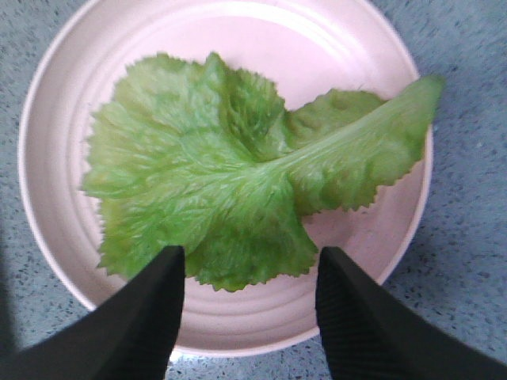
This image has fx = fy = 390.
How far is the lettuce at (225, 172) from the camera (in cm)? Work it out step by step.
Actual span: about 14.4 cm
Endpoints: (88, 158), (376, 188)
Span in pixels = sqrt((376 - 88)^2 + (188 - 158)^2) = 290 px
Distance from the camera = focal length * actual span / span in pixels = 390 * 14.4 / 290 = 19.4 cm
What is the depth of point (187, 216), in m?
0.185
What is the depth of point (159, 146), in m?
0.192
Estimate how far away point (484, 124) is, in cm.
21.2
